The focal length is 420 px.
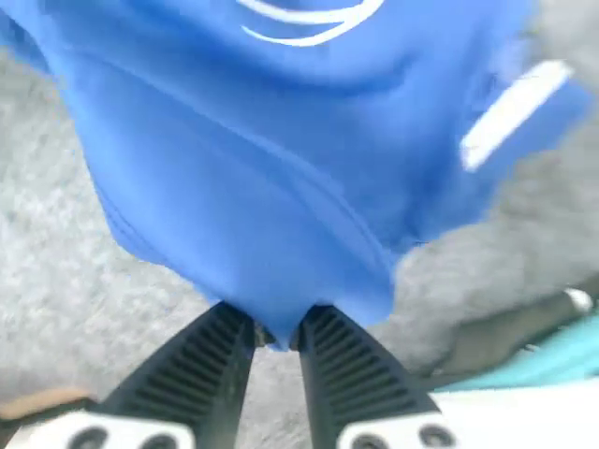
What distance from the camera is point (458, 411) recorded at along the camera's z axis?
0.209m

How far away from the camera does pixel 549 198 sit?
204 millimetres

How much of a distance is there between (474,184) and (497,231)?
1.72 inches

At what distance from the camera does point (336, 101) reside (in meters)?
0.170

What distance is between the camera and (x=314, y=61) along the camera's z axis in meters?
0.164

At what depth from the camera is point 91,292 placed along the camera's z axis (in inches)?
8.93

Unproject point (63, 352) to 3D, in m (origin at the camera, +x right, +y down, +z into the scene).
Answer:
(-0.141, 0.073, 0.243)

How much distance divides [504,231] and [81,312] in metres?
0.228

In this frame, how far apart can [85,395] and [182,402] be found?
0.217 metres

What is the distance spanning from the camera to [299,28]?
16.4cm

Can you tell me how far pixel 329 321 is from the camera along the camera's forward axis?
0.116 metres

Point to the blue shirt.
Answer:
[254, 187]

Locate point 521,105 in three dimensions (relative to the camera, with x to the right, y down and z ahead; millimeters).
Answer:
(87, -49, 173)

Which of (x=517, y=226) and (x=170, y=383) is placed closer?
(x=170, y=383)

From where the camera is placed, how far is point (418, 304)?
0.231 m

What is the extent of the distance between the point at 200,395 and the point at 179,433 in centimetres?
1.5

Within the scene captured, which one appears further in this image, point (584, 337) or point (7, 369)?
point (7, 369)

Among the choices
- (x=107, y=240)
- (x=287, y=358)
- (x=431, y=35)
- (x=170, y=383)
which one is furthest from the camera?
(x=287, y=358)
